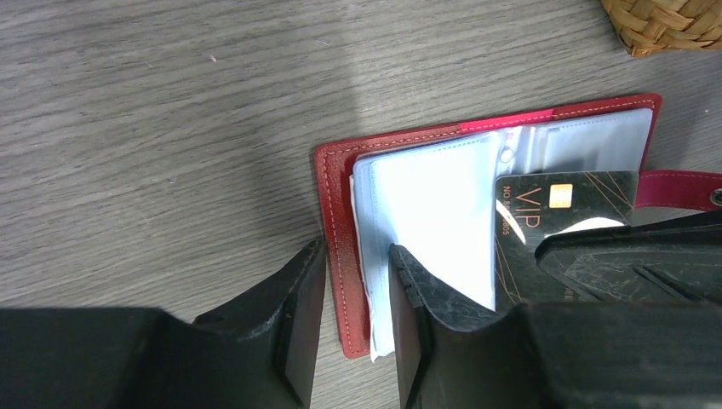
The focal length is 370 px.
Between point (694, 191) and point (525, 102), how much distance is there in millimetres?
104

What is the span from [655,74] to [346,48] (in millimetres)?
146

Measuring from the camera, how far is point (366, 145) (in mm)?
138

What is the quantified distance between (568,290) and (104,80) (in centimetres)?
19.3

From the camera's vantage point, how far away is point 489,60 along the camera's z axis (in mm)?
140

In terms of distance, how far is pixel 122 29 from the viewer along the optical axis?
0.103m

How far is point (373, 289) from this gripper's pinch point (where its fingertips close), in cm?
2.4

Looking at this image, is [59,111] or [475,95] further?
[475,95]

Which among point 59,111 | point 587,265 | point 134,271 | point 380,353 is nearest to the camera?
point 59,111

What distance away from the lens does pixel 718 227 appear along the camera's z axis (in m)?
0.139

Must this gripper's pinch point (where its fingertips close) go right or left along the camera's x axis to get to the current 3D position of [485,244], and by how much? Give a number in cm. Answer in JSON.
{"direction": "right", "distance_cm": 6.1}

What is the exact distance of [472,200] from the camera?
0.160m

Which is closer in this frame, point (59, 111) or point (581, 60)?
point (59, 111)

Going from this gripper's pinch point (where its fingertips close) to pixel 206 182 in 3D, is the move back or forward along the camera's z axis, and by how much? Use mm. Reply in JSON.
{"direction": "back", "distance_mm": 22}

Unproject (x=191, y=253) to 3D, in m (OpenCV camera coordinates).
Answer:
(-0.063, 0.018, 0.136)

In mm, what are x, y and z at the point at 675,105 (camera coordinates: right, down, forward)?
(154, -49, 178)

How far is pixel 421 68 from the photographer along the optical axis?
0.437 ft

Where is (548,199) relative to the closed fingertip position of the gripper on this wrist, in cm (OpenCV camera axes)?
(8.4, -2.1, 0.9)

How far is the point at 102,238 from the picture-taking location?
125mm

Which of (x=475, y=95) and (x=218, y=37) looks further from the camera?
(x=475, y=95)

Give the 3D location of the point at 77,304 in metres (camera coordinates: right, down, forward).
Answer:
(-0.102, 0.036, 0.131)

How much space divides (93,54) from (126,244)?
0.062 metres

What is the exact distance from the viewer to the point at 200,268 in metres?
0.140

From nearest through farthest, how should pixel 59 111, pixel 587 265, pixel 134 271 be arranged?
pixel 59 111, pixel 134 271, pixel 587 265

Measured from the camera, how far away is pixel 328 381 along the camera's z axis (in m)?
0.185

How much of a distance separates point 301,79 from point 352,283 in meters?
0.086

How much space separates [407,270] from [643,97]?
0.145m
